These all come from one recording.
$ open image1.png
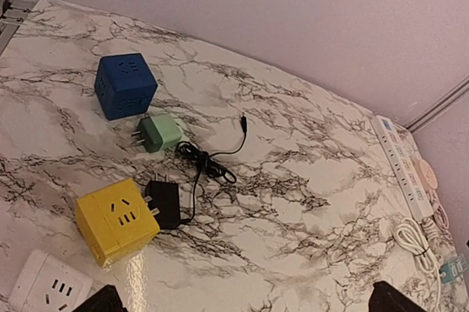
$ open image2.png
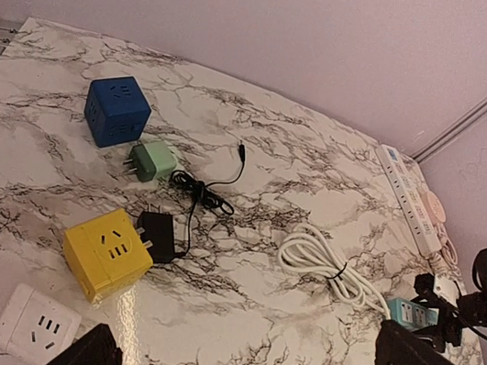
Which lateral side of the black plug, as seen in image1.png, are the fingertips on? right
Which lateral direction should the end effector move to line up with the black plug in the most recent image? left
